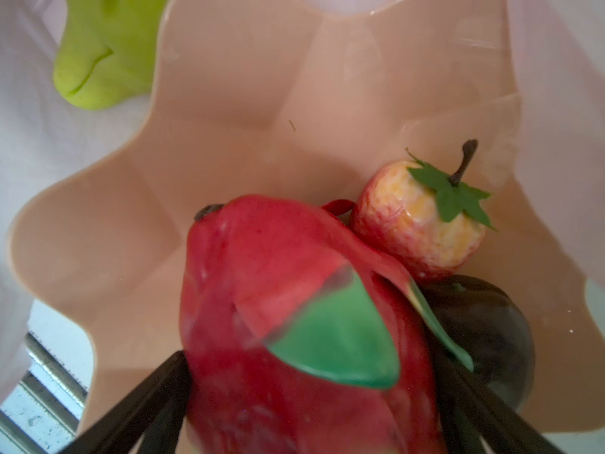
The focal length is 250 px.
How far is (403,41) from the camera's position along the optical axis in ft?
0.325

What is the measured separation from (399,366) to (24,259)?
12.5 centimetres

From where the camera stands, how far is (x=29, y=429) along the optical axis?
0.169m

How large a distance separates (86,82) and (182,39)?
0.220 ft

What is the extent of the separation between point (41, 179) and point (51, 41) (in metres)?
0.067

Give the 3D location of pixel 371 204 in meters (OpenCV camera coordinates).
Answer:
(0.031, -0.009, 0.112)

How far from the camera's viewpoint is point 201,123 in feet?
0.348

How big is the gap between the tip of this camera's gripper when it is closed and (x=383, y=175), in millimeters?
80

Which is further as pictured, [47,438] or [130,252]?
[47,438]

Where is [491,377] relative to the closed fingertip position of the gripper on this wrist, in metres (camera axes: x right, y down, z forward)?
(0.074, 0.008, 0.005)

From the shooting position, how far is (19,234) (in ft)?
0.282

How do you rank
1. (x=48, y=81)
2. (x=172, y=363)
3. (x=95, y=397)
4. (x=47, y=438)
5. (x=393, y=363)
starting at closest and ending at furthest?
1. (x=393, y=363)
2. (x=172, y=363)
3. (x=95, y=397)
4. (x=48, y=81)
5. (x=47, y=438)

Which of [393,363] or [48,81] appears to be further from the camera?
[48,81]

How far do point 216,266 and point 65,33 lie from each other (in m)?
0.119

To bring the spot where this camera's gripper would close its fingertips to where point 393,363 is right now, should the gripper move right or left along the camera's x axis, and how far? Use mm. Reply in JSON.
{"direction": "right", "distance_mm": 23}

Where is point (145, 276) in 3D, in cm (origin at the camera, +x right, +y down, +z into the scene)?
(-8.0, 2.4, 13.2)

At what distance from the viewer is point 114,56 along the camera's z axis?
0.331 ft

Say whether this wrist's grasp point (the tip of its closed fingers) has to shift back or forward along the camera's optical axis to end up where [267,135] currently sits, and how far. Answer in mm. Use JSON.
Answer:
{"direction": "forward", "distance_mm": 27}

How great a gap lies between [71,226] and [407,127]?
0.491ft

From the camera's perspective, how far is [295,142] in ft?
0.415

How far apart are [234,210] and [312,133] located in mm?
62

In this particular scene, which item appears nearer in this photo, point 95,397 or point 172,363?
point 172,363

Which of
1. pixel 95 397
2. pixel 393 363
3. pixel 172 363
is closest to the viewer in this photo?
pixel 393 363

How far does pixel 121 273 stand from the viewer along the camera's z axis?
0.402 ft

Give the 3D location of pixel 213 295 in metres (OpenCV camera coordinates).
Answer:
(-0.026, 0.019, 0.075)

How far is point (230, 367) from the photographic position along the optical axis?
72 mm

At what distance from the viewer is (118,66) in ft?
0.341
